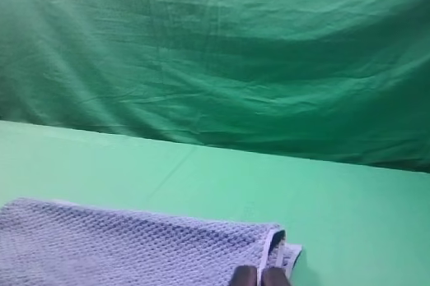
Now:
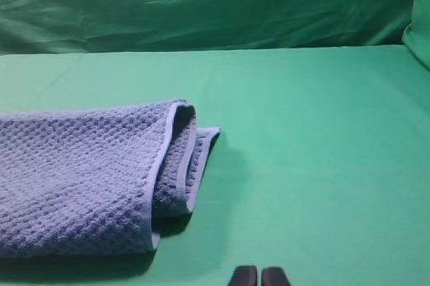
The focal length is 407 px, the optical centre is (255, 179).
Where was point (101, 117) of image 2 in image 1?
[213, 231]
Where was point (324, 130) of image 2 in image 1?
[393, 265]
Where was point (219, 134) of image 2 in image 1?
[301, 252]
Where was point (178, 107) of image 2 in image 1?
[273, 235]
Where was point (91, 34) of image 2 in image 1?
[204, 129]
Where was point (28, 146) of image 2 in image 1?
[155, 244]
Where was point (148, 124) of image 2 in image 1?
[248, 243]
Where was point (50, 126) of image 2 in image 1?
[174, 230]
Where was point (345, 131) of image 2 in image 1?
[412, 270]
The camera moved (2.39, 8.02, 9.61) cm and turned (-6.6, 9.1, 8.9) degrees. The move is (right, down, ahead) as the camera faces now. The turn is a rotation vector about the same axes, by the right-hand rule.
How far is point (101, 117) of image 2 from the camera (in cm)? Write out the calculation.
In image 1: (213, 231)
Lens distortion: small
With the camera's turn undone = (213, 231) rotated by (6.6, -9.1, -8.9) degrees = (152, 196)
Parallax in y = 196 - 117 = 79 px
Pixels from centre = 196 - 179 = 17 px
Depth = (focal length * move down - pixels from centre * move ahead) / parallax = (407 * 8.02 - 17 * 9.61) / 79 = (3264.14 - 163.37) / 79 = 3100.77 / 79 = 39.3 cm
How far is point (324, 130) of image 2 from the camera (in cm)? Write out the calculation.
In image 1: (393, 265)
Lens distortion: small
With the camera's turn undone = (393, 265) rotated by (6.6, -9.1, -8.9) degrees = (330, 198)
Parallax in y = 198 - 130 = 68 px
Pixels from centre = 198 - 179 = 19 px
Depth = (focal length * move down - pixels from centre * move ahead) / parallax = (407 * 8.02 - 19 * 9.61) / 68 = (3264.14 - 182.59) / 68 = 3081.55 / 68 = 45.3 cm
